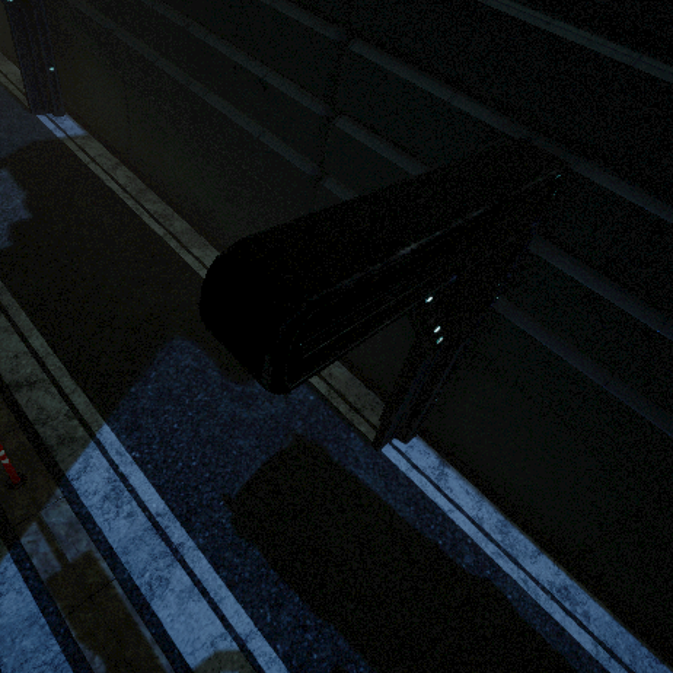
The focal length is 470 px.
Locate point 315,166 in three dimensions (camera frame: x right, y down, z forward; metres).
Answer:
(-0.30, -2.57, 6.83)

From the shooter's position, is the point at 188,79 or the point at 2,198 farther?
the point at 2,198

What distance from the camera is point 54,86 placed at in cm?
1162

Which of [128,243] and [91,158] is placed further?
[91,158]

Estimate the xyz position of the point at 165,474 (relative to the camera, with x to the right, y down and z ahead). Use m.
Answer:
(-2.28, 1.82, 6.66)

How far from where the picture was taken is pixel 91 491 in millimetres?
6362

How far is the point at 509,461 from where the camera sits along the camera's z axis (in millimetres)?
6830

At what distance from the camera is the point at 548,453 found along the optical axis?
246 inches

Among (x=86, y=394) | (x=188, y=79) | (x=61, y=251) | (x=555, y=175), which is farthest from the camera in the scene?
(x=61, y=251)

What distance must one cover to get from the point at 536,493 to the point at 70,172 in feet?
37.4

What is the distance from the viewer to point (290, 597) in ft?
19.6

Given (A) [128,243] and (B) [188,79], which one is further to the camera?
(A) [128,243]

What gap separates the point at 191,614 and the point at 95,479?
82.8 inches

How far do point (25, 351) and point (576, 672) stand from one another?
28.8ft

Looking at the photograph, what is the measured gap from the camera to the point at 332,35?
544 cm

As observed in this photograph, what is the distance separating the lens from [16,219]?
9.36 metres

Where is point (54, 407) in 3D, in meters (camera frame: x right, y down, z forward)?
(-3.96, 0.95, 6.99)

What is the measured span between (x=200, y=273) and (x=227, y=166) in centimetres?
215

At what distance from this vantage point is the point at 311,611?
5.91m

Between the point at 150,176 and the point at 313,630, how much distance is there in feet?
31.9

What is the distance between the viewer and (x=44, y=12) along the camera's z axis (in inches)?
413

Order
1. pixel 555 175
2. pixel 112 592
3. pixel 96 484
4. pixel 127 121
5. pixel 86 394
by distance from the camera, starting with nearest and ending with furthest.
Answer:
1. pixel 555 175
2. pixel 112 592
3. pixel 96 484
4. pixel 86 394
5. pixel 127 121

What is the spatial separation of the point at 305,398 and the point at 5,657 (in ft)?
14.6
